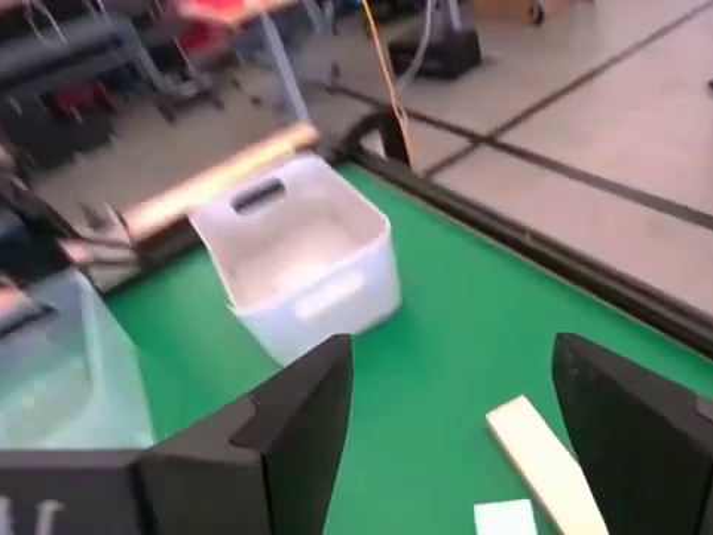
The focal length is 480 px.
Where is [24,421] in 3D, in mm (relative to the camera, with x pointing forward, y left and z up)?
(443, 287, -134)

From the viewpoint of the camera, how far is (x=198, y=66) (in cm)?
367.5

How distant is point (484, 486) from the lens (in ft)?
0.92

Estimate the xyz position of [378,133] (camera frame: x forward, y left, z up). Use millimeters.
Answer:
(630, -30, 176)

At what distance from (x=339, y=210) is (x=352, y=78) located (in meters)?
2.93

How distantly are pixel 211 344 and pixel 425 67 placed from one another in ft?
8.87

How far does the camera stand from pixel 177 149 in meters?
3.09

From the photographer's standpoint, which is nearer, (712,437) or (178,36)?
(712,437)

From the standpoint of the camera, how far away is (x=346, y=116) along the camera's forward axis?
9.044 feet

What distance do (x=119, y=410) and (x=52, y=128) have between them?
371.4 centimetres

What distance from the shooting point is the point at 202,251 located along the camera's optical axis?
56.9cm

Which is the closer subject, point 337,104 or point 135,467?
point 135,467

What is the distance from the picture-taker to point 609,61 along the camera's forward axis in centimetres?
237.8

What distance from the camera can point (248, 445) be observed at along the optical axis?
6.0cm

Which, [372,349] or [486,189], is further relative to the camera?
[486,189]

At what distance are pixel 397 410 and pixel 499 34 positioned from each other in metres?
3.27

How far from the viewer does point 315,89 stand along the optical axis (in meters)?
3.22
